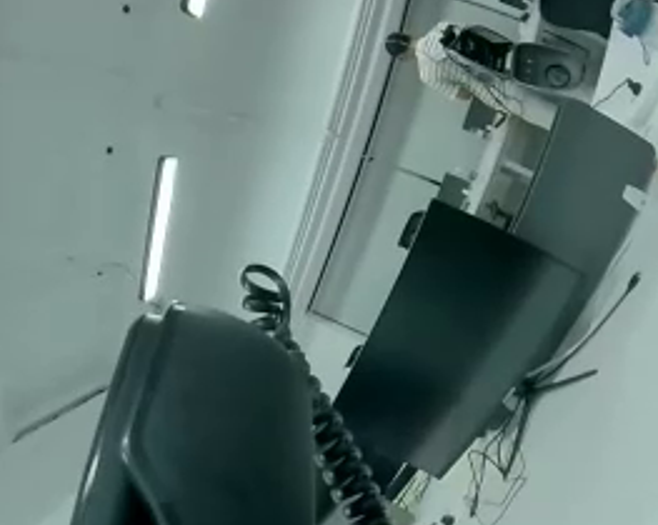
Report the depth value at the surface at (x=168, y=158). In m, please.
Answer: 2.56 m.
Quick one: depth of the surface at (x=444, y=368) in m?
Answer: 0.89 m.
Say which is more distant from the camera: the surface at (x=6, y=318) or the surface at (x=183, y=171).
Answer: The surface at (x=183, y=171).
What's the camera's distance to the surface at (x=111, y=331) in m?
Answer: 3.35 m.
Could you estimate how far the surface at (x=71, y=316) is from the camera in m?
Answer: 2.75 m.
